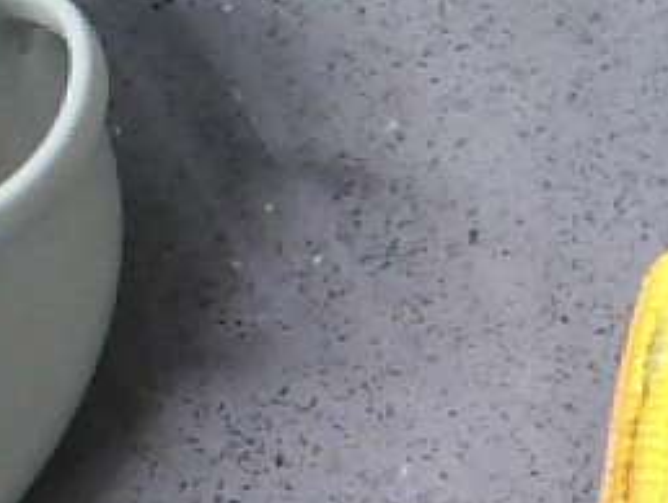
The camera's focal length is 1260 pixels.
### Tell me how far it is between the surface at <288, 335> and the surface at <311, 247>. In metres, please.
about 0.030 m

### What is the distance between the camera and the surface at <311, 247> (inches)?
about 15.5 in

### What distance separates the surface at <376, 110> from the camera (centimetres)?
about 41.6 cm

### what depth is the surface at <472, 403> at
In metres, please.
about 0.356 m

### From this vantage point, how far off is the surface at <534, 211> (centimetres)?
about 38.3 cm

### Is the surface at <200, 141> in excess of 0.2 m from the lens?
yep

